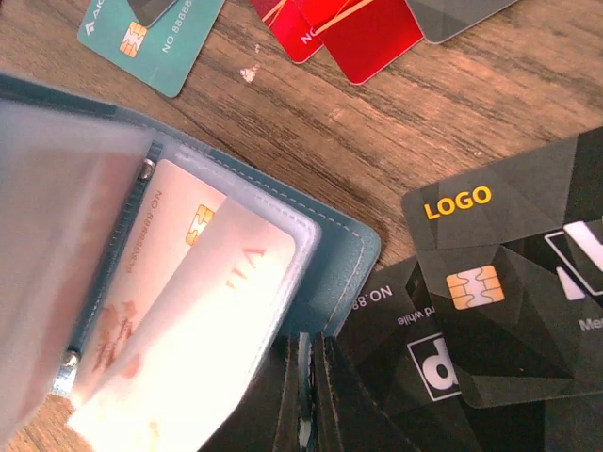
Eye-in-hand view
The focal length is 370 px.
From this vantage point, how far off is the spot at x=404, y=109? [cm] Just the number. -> 9.4
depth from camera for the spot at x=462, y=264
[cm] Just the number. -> 8.8
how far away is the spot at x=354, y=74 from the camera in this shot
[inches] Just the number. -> 3.8
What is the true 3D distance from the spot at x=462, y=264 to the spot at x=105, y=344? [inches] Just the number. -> 3.8
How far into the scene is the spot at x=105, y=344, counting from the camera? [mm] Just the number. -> 100
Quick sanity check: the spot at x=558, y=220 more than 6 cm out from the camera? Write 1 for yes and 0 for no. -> 1
